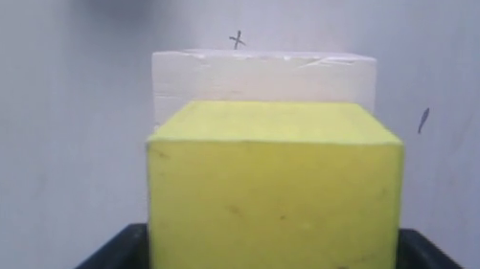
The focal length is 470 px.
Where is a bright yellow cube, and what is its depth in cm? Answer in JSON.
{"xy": [275, 219], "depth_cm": 11.1}
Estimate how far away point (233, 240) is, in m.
0.112
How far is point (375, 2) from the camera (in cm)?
23.8
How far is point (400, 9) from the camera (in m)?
0.238
